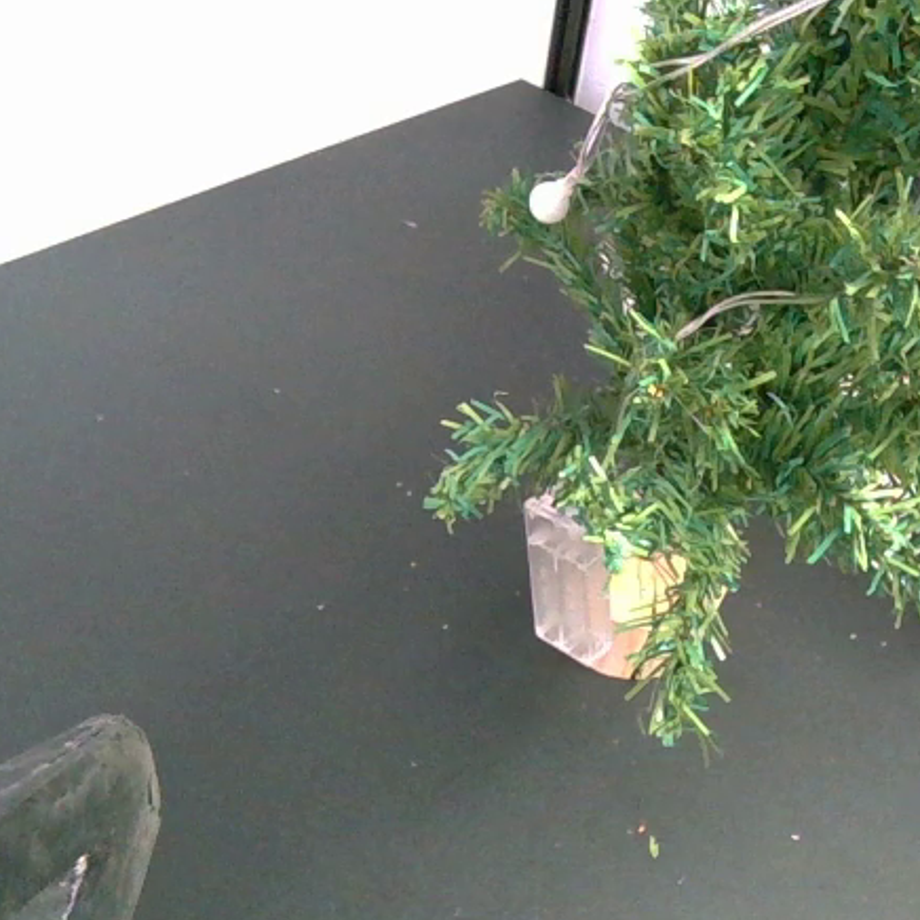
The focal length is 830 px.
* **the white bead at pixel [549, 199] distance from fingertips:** 0.25 meters.
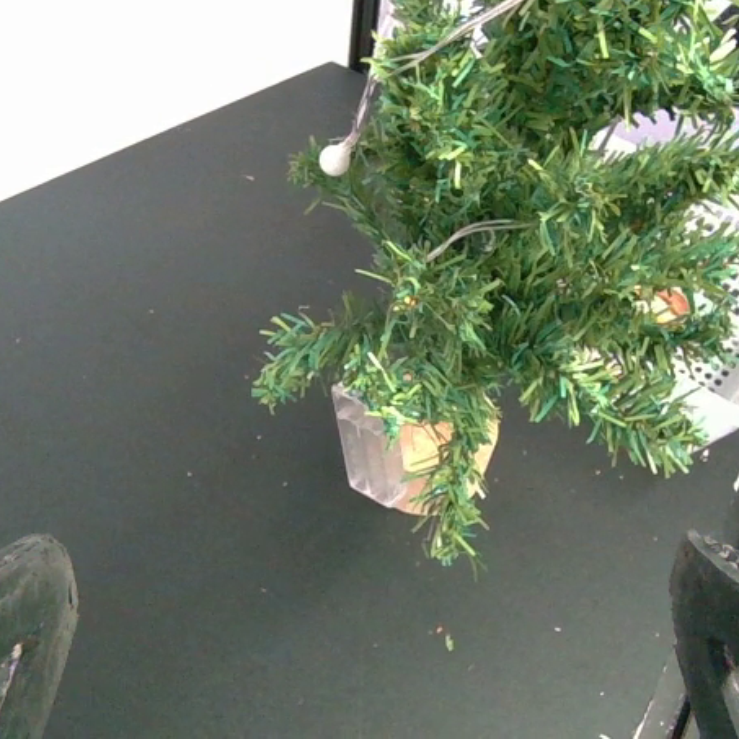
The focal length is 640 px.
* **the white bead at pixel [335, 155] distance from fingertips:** 0.26 meters.
